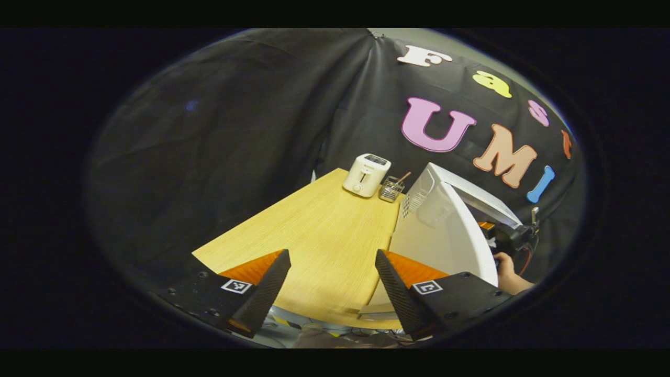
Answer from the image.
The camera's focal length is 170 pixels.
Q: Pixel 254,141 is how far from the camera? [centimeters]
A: 46.2
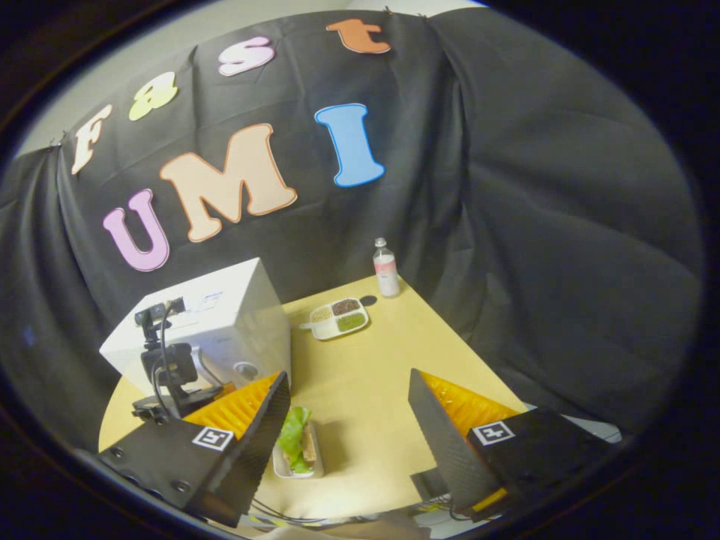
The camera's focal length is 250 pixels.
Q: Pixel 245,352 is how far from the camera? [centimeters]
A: 34.9
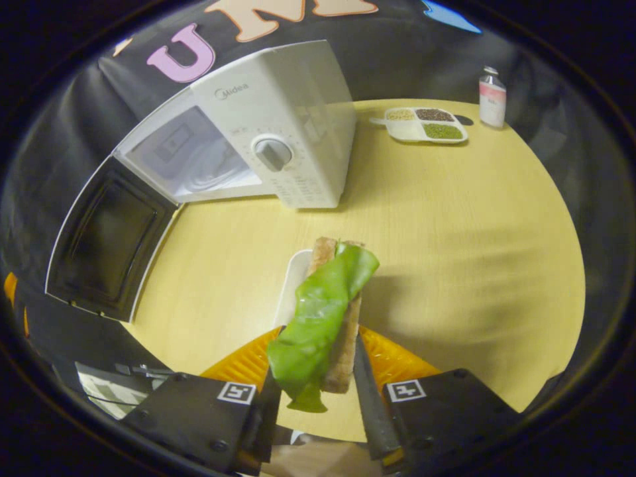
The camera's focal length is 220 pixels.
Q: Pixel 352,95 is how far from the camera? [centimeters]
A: 44.5
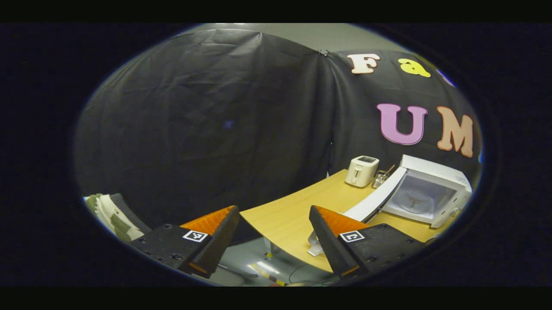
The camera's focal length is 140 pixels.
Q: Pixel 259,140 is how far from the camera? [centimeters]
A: 63.3
